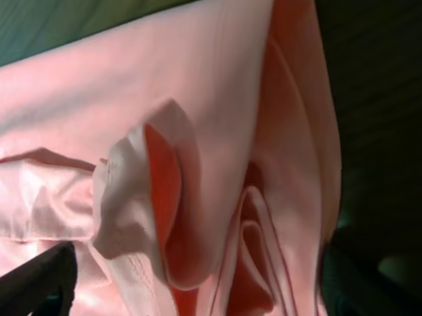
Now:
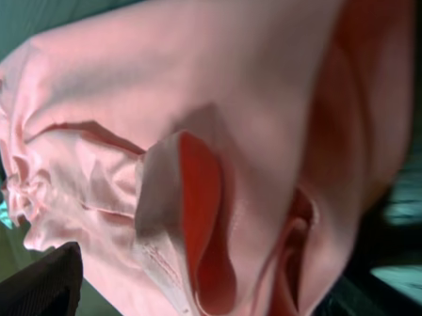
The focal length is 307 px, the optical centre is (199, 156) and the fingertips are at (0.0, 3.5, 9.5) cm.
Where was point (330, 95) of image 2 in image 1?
[272, 75]
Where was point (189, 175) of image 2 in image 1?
[154, 157]
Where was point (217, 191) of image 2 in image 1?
[178, 178]
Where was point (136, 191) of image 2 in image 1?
[90, 205]
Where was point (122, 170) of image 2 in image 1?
[74, 188]
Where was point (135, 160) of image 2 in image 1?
[88, 175]
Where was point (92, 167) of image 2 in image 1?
[36, 195]
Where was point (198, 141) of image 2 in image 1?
[159, 134]
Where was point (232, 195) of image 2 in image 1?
[195, 178]
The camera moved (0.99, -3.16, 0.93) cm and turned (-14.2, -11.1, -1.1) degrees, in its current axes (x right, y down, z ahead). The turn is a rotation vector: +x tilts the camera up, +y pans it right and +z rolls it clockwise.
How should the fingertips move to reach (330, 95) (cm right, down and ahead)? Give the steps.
Match in image 1: (272, 75)
Lens distortion: small
With the camera's turn undone = (272, 75) rotated by (14.2, 11.1, 1.1) degrees = (354, -22)
Parallax in y = -22 − 95 = -117 px
Pixels from centre = -22 − 156 = -178 px
Depth = (focal length × move down − pixels from centre × move ahead) / parallax = (307 × (-3.16) − (-178) × 0.93) / (-117) = (-970.12 − (-165.54)) / (-117) = -804.58 / (-117) = 6.9 cm
Right of the camera = (x − centre x) × depth / focal length = (330 − 199) × 6.9 / 307 = 2.9 cm
Down from the camera = (y − centre y) × depth / focal length = (95 − 156) × 6.9 / 307 = -1.4 cm
From the fingertips = (right, down, depth) − fingertips = (2.9, -1.4, 6.9) − (0.0, 3.5, 9.5) = (2.9, -4.9, -2.6) cm
Would the fingertips close on that exact spot? no
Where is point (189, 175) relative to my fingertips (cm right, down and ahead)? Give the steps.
Match in image 1: (154, 157)
Lens distortion: small
With the camera's turn undone = (154, 157) rotated by (14.2, 11.1, 1.1) degrees = (214, 79)
Parallax in y = 79 − 175 = -96 px
Pixels from centre = 79 − 156 = -77 px
Depth = (focal length × move down − pixels from centre × move ahead) / parallax = (307 × (-3.16) − (-77) × 0.93) / (-96) = (-970.12 − (-71.61)) / (-96) = -898.51 / (-96) = 9.4 cm
Right of the camera = (x − centre x) × depth / focal length = (189 − 199) × 9.4 / 307 = -0.3 cm
Down from the camera = (y − centre y) × depth / focal length = (175 − 156) × 9.4 / 307 = 0.6 cm
From the fingertips = (right, down, depth) − fingertips = (-0.3, 0.6, 9.4) − (0.0, 3.5, 9.5) = (-0.3, -2.9, -0.1) cm
Would the fingertips close on that exact spot? no
